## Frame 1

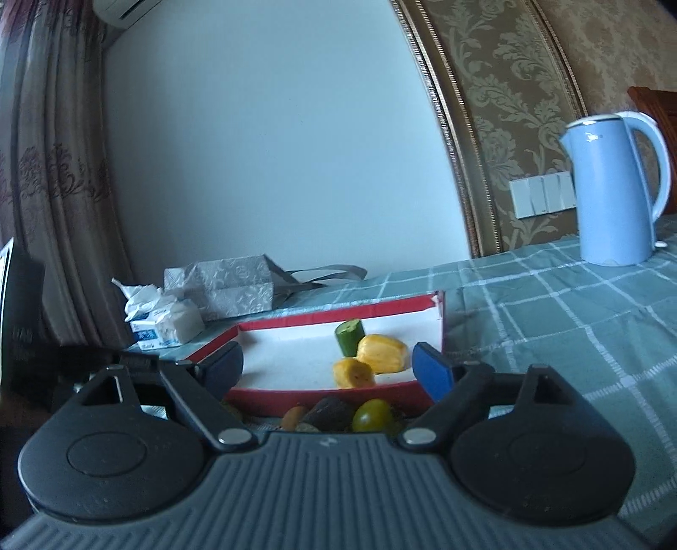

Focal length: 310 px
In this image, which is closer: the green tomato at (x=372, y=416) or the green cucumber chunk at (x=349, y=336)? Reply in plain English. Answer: Of the two, the green tomato at (x=372, y=416) and the green cucumber chunk at (x=349, y=336), the one nearest the camera is the green tomato.
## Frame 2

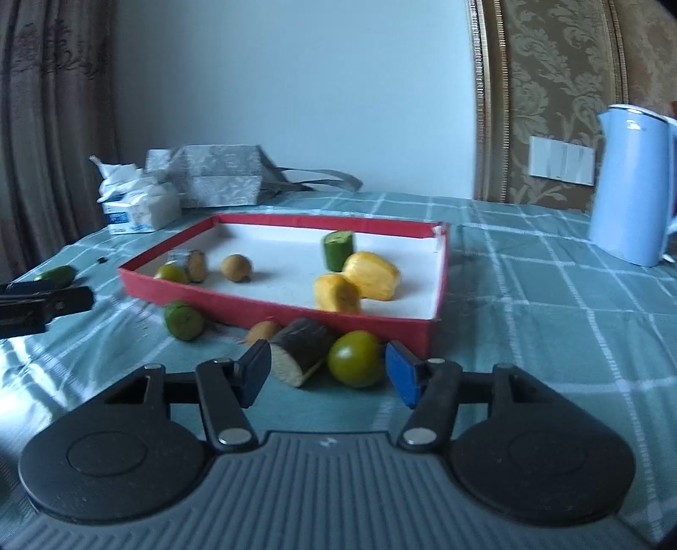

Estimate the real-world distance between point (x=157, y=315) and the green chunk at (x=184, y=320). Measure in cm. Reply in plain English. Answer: The straight-line distance between point (x=157, y=315) and the green chunk at (x=184, y=320) is 6.5 cm.
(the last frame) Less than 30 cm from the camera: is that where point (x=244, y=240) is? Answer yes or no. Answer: No
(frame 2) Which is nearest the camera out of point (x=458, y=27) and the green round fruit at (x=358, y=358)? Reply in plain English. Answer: The nearer to the camera, of point (x=458, y=27) and the green round fruit at (x=358, y=358), is the green round fruit at (x=358, y=358).
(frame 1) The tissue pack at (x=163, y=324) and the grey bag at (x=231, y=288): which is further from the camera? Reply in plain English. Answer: Comparing the grey bag at (x=231, y=288) and the tissue pack at (x=163, y=324), the more distant object is the grey bag.
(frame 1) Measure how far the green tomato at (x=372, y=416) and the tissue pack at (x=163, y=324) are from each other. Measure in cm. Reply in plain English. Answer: As the crow flies, the green tomato at (x=372, y=416) to the tissue pack at (x=163, y=324) is 48.9 cm.
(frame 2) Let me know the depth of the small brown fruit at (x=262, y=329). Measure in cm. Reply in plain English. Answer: Looking through the camera, the small brown fruit at (x=262, y=329) is about 20.8 cm away.
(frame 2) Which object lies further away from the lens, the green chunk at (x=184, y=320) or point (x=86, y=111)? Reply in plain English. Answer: Of the pair the green chunk at (x=184, y=320) and point (x=86, y=111), the one farther out is point (x=86, y=111).
